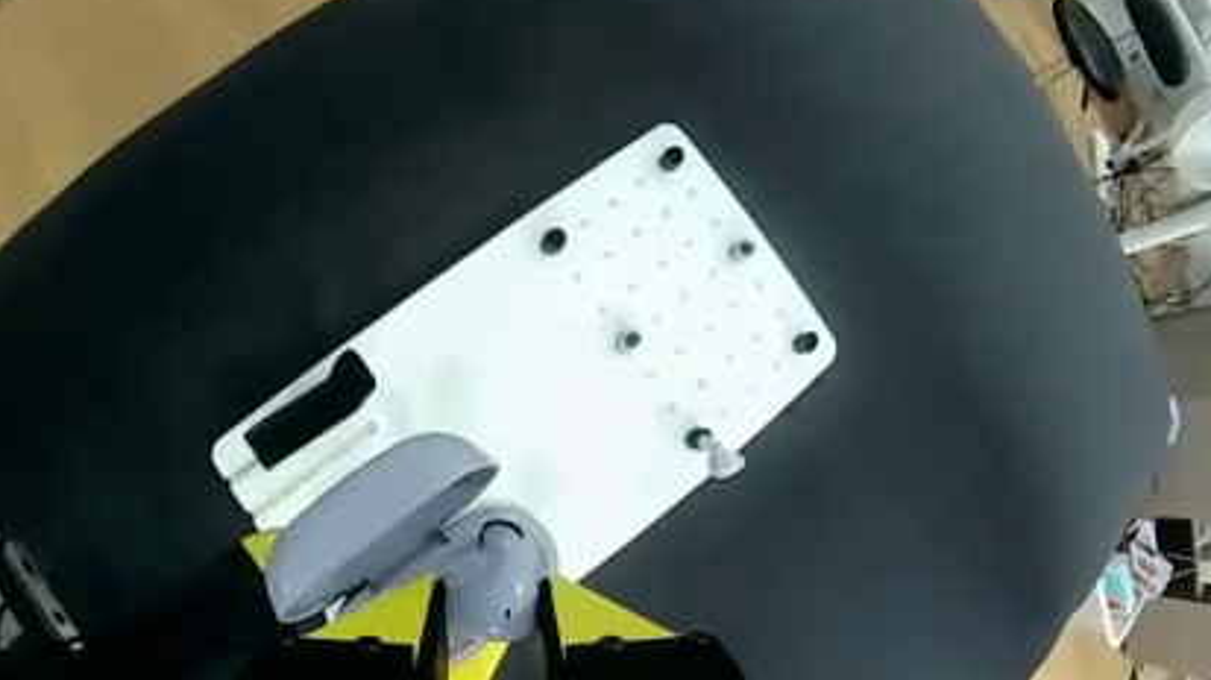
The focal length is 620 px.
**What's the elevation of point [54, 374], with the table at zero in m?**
0.000 metres.

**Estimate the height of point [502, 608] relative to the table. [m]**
0.194 metres.

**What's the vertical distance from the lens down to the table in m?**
0.301 metres.

